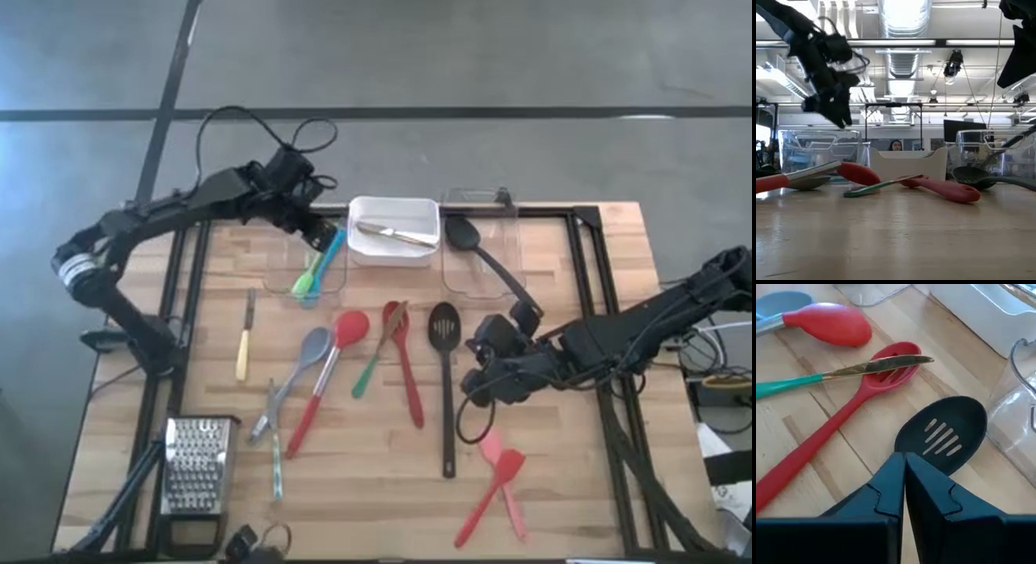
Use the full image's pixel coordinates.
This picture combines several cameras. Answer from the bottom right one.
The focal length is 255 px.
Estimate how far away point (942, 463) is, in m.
0.259
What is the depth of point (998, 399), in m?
0.300
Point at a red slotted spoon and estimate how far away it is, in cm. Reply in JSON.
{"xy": [831, 424], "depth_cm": 27.0}
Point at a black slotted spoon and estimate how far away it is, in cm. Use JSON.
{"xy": [943, 433], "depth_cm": 27.1}
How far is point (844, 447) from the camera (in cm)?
27.2
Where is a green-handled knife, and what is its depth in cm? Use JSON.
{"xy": [824, 377], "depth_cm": 29.9}
